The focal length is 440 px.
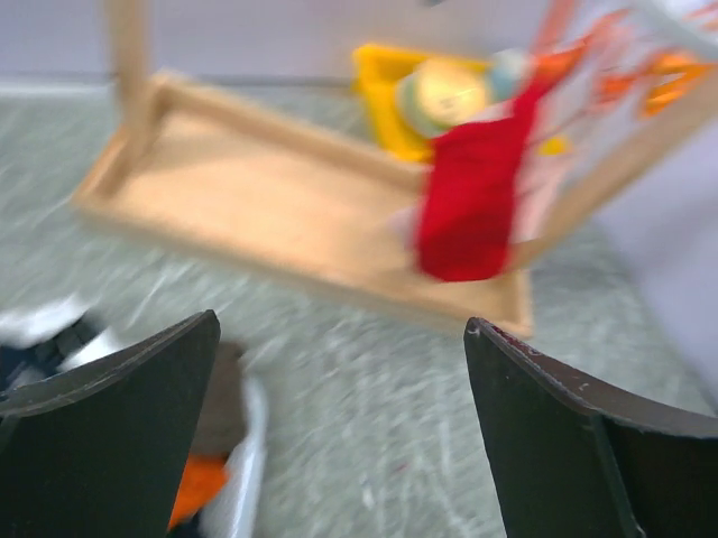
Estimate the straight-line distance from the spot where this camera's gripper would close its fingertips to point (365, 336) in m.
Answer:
0.413

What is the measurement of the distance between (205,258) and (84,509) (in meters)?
0.471

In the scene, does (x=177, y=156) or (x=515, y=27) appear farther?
(x=515, y=27)

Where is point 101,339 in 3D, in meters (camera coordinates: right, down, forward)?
(-0.204, 0.054, 0.348)

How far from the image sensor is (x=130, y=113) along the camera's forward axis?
48.2 cm

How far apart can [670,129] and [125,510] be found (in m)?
0.505

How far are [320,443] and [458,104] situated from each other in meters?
0.626

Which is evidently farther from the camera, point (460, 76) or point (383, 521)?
point (460, 76)

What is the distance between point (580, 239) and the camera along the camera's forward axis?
790mm

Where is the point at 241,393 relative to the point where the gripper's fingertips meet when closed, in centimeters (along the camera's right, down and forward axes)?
(-9.1, 8.5, 21.9)

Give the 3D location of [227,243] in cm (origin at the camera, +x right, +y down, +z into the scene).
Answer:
(-14.7, -3.2, 49.6)

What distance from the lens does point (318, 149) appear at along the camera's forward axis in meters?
0.646

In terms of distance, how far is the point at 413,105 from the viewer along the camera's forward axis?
0.742m

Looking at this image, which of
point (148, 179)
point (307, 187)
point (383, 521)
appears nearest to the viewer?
point (383, 521)

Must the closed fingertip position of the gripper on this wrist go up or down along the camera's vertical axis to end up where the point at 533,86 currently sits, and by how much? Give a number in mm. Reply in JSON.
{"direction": "up", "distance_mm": 127}

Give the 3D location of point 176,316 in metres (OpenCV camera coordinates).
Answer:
(-0.203, 0.050, 0.492)

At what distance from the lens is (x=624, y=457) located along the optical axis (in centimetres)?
6.0

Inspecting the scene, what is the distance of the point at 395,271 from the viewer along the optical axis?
614mm

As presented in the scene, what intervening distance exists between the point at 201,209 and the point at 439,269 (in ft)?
1.119

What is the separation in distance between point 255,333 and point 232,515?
0.213 m

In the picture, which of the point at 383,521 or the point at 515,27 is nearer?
the point at 383,521

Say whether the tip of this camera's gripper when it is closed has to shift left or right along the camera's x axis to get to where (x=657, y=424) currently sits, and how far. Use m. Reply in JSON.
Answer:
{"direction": "right", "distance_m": 0.050}

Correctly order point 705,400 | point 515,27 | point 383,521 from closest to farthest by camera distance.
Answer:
1. point 383,521
2. point 705,400
3. point 515,27

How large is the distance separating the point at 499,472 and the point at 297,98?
2.332 ft

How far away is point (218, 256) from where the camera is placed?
518 mm

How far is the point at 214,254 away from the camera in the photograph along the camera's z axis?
51.9 centimetres

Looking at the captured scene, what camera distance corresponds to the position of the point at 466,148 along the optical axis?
0.948 feet
